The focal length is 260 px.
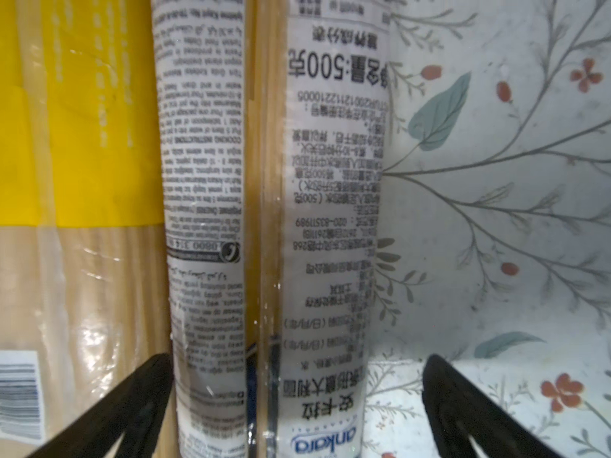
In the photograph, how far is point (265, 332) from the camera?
94 millimetres

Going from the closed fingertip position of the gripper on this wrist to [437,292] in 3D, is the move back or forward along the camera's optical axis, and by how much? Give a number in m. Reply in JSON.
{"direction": "forward", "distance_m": 0.025}

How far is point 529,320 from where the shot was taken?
122mm

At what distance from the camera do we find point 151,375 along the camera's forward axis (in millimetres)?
82

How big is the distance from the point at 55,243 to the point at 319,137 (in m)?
0.099

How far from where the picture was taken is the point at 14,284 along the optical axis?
0.091 m

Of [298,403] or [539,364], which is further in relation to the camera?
[539,364]

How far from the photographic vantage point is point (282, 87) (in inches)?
3.25

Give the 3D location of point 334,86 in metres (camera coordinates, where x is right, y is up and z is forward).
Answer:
(0.010, 0.045, 0.085)

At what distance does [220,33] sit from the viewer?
0.268ft

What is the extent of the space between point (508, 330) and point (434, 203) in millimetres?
67

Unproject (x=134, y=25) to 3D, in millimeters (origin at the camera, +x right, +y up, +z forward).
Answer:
(-59, 66, 84)

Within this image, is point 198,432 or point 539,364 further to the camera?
point 539,364

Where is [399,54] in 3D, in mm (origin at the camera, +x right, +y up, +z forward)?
(39, 68, 105)

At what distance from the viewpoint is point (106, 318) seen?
0.093 metres

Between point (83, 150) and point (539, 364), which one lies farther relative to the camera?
point (539, 364)

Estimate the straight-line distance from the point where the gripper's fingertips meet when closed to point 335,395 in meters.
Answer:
0.022

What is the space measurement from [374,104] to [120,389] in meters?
0.117

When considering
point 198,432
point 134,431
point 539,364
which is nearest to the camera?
point 134,431

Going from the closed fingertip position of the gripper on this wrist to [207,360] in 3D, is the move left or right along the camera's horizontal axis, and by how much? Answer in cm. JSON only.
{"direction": "left", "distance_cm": 3.2}

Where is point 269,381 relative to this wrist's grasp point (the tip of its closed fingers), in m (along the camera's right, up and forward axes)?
(-0.009, -0.005, 0.001)

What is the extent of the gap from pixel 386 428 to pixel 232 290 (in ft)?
0.344

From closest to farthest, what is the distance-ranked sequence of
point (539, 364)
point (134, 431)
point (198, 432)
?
point (134, 431), point (198, 432), point (539, 364)

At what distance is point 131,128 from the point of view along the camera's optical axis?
8.8cm

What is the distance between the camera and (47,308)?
9.2cm

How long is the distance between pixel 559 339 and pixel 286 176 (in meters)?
0.145

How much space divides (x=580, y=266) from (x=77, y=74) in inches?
8.31
